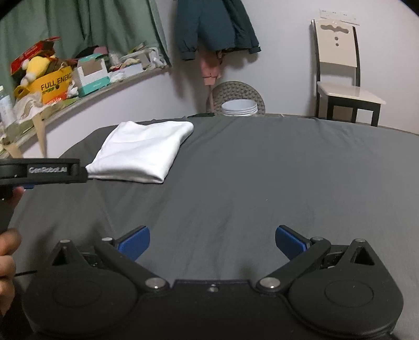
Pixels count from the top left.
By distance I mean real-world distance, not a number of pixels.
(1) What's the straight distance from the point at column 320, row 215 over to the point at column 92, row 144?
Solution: Straight line: 64.8 centimetres.
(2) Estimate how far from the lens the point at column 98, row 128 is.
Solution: Approximately 71.9 centimetres.
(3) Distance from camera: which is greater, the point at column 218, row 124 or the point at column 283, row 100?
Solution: The point at column 283, row 100, I'd say.
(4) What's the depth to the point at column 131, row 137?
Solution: It's about 43.4 centimetres away.
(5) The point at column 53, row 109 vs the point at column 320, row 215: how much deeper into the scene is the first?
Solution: Approximately 27.2 centimetres.
